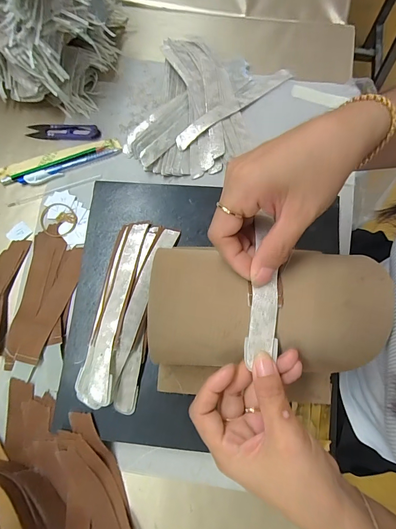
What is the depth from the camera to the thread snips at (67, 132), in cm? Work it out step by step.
Edges: (29, 131), (100, 132)
Actual span parallel to the image plane ~ 9.7 cm
Apparent span = sqrt((100 - 29)**2 + (132 - 131)**2) = 71 px
Focal length ~ 310 px
Distance = focal length * actual span / apparent span = 310 * 9.7 / 71 = 42.4 cm
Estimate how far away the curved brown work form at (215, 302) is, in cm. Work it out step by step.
Edges: (148, 304), (394, 315)
Actual span parallel to the image plane ~ 19.7 cm
Apparent span = sqrt((394 - 148)**2 + (315 - 304)**2) = 246 px
Distance = focal length * actual span / apparent span = 310 * 19.7 / 246 = 24.8 cm
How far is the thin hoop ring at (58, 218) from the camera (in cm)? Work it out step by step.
Edges: (39, 220), (78, 220)
Actual span parallel to the image plane ~ 4.9 cm
Apparent span = 78 - 39 = 39 px
Distance = focal length * actual span / apparent span = 310 * 4.9 / 39 = 38.9 cm
